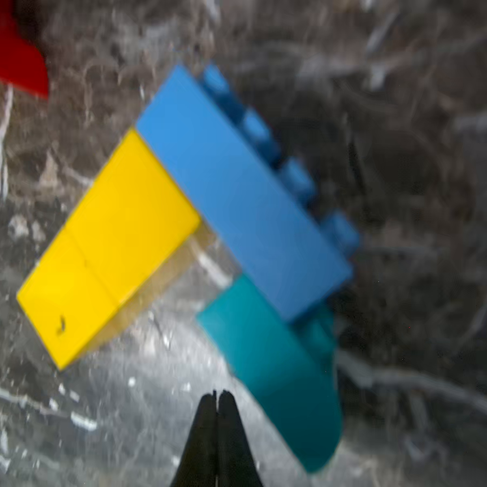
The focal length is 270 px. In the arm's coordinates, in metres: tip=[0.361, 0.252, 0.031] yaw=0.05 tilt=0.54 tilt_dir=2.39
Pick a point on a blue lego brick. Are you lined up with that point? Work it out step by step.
Blue lego brick: at (296, 266)
Where the gripper would land: (229, 382)
Error right in the picture ≈ 0.028 m
Error up in the picture ≈ 0.051 m
Picture right, in the arm's axes = (cos(yaw), sin(yaw)) = (cos(0.05), sin(0.05)) = (0.999, 0.050)
Picture up, in the arm's axes = (-sin(yaw), cos(yaw)) = (-0.050, 0.999)
Move = error right * picture right + error up * picture up = 0.028 * (0.999, 0.050) + 0.051 * (-0.050, 0.999) = (0.025, 0.052) m
New position = tip + move = (0.361, 0.252) + (0.025, 0.052) = (0.386, 0.304) m
Distance to move = sqrt(0.025^2 + 0.052^2) = 0.058 m
Lined up (within 0.02 m)? 0.058 >= 0.02, so no
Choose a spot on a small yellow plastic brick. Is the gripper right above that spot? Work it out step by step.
Small yellow plastic brick: at (66, 301)
Where the gripper would land: (229, 382)
Error right in the picture ≈ -0.047 m
Error up in the picture ≈ 0.034 m
Picture right, in the arm's axes = (cos(yaw), sin(yaw)) = (cos(0.05), sin(0.05)) = (0.999, 0.050)
Picture up, in the arm's axes = (-sin(yaw), cos(yaw)) = (-0.050, 0.999)
Move = error right * picture right + error up * picture up = -0.047 * (0.999, 0.050) + 0.034 * (-0.050, 0.999) = (-0.049, 0.032) m
New position = tip + move = (0.361, 0.252) + (-0.049, 0.032) = (0.312, 0.284) m
Distance to move = sqrt((-0.049)^2 + 0.032^2) = 0.059 m
Lined up (within 0.02 m)? 0.059 >= 0.02, so no
